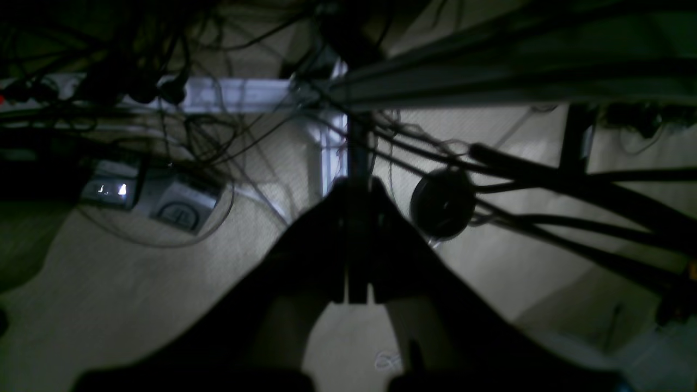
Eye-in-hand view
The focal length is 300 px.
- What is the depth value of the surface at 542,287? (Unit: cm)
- About 119.3 centimeters
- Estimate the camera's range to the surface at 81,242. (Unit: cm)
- About 53.0 centimeters
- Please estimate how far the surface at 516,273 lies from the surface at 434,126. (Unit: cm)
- About 68.2 centimeters
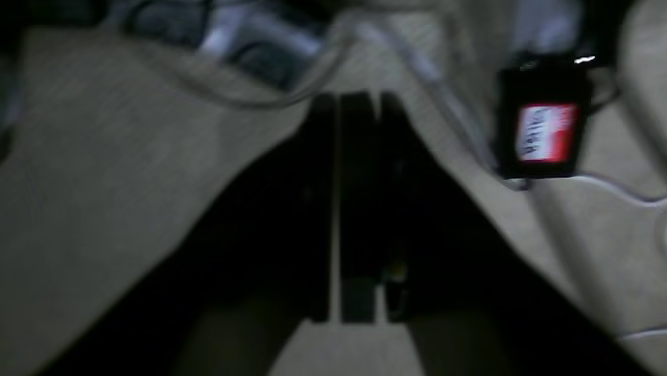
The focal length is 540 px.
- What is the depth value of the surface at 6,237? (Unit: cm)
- About 85.7 centimeters
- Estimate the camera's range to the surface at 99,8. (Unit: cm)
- About 58.3 centimeters
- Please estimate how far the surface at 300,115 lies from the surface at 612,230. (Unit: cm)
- About 52.8 centimeters
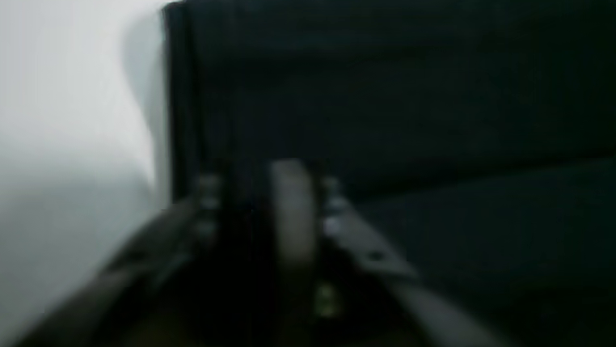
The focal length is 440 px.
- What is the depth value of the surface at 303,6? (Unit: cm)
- About 18.0 centimeters
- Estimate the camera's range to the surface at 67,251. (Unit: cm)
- About 17.8 centimeters
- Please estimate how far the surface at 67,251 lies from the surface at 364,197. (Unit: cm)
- About 12.7 centimeters
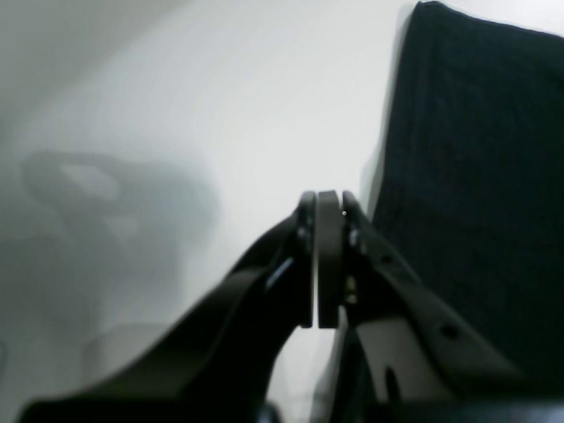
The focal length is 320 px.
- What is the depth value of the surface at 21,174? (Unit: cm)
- About 21.0 centimeters
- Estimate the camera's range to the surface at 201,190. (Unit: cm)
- About 19.4 centimeters
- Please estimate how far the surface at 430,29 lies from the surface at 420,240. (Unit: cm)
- About 14.3 centimeters
